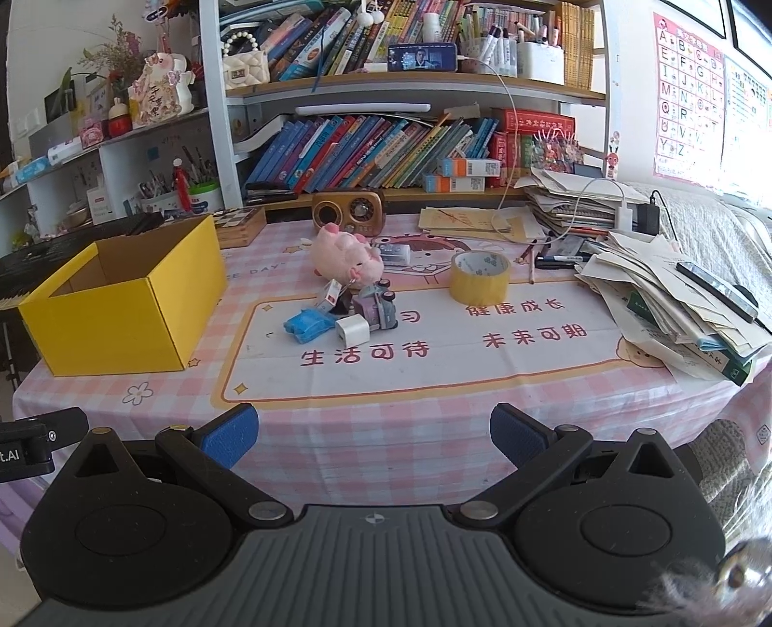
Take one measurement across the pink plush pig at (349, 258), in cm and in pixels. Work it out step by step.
Actual span ~ 10.8 cm
Opposite edges: (311, 243), (383, 272)
Apparent span = sqrt((383 - 311)**2 + (272 - 243)**2) = 78 px
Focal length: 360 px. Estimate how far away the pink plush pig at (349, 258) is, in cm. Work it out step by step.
Distance = focal length * actual span / apparent span = 360 * 10.8 / 78 = 49.8 cm
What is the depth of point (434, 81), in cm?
68.2
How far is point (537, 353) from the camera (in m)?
0.359
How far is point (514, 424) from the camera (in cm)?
10.5
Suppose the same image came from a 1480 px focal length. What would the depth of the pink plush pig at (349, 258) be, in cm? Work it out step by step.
Distance = focal length * actual span / apparent span = 1480 * 10.8 / 78 = 204.9 cm
